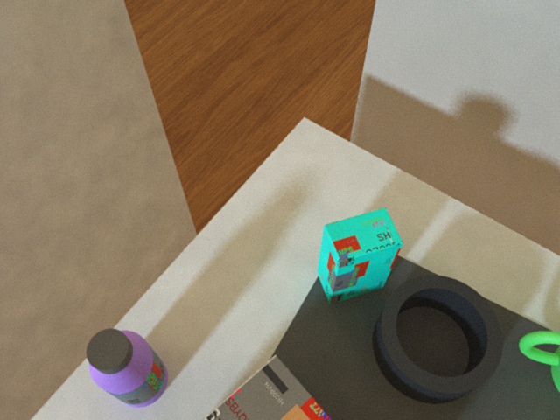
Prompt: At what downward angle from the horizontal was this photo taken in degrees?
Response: 60°

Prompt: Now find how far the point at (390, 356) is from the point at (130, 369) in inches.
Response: 8.1 in

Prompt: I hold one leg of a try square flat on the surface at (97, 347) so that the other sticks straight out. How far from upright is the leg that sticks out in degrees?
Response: 0°

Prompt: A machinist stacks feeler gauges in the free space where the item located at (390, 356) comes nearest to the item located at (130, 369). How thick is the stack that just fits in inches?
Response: 7.4 in

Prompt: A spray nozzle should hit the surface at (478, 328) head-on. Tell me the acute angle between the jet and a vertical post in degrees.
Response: 90°

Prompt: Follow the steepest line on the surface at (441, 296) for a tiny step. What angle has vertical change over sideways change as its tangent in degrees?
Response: 90°

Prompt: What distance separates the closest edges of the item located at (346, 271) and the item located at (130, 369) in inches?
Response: 6.4 in

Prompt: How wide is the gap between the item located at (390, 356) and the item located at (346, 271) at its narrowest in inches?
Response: 0.7 in

